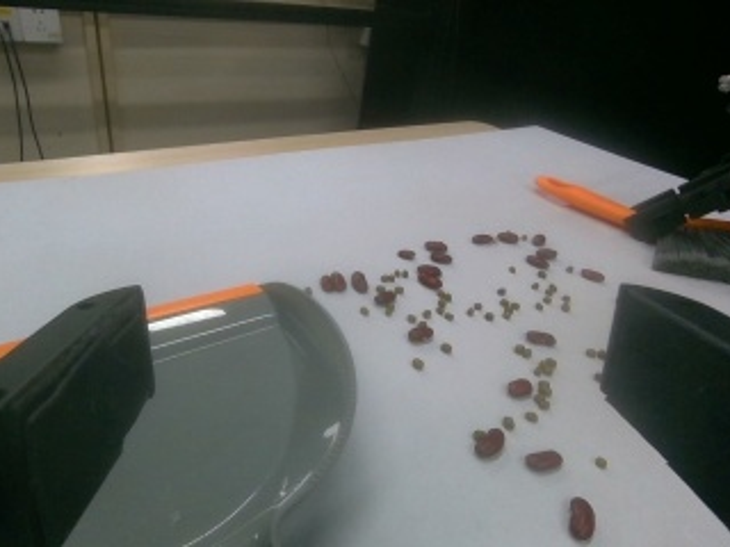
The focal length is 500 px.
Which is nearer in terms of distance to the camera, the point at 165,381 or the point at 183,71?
the point at 165,381

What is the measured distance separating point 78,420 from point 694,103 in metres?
0.986

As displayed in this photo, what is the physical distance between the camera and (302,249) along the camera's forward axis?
0.327 meters

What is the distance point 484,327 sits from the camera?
283 millimetres

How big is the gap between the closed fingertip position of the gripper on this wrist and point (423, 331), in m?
0.157

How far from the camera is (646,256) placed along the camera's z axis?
0.395 metres

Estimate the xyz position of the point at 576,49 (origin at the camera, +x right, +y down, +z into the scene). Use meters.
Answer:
(0.421, -0.451, 1.021)

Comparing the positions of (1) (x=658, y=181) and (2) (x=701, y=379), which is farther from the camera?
(1) (x=658, y=181)

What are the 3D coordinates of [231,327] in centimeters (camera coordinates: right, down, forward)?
(-6.7, 2.7, 24.2)

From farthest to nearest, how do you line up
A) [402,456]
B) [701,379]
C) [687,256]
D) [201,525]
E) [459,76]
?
[459,76], [687,256], [402,456], [201,525], [701,379]

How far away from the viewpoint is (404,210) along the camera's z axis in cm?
40.3

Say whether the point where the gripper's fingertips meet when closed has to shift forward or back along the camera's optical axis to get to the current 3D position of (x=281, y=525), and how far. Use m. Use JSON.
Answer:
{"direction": "forward", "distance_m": 0.051}

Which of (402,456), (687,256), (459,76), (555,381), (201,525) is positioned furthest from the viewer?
(459,76)

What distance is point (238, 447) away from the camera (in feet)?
0.616

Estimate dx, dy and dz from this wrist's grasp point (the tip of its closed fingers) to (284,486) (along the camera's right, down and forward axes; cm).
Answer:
(-3.1, 7.0, 6.4)

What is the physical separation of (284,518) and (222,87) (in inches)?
61.30

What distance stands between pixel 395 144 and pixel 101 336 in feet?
1.666

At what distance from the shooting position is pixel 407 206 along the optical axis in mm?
413

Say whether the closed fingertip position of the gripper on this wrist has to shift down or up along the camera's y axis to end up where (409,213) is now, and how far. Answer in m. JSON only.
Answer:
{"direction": "up", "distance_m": 0.056}

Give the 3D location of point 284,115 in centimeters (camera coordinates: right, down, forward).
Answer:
(-27.9, -54.2, 167.4)

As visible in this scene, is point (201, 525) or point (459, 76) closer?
point (201, 525)

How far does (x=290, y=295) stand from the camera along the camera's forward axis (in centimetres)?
24.9

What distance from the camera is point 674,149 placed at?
0.848 meters

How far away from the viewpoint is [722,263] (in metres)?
0.368

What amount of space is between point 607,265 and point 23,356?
37.9 centimetres

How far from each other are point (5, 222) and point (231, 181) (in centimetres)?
16.4

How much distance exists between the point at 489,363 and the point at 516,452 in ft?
0.179
